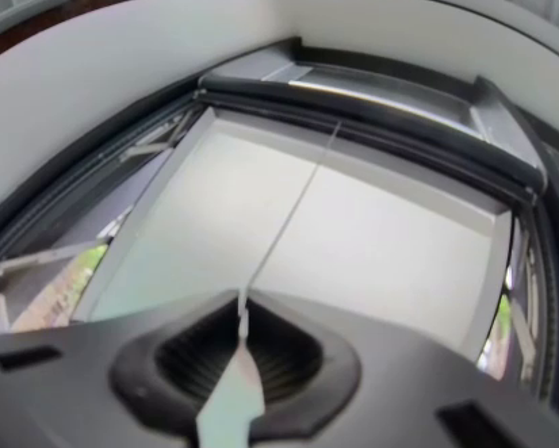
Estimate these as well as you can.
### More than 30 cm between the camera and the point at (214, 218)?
yes

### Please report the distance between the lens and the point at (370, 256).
39 cm.

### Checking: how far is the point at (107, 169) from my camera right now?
Depth: 35 cm.

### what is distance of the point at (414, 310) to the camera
I'd estimate 35 cm.

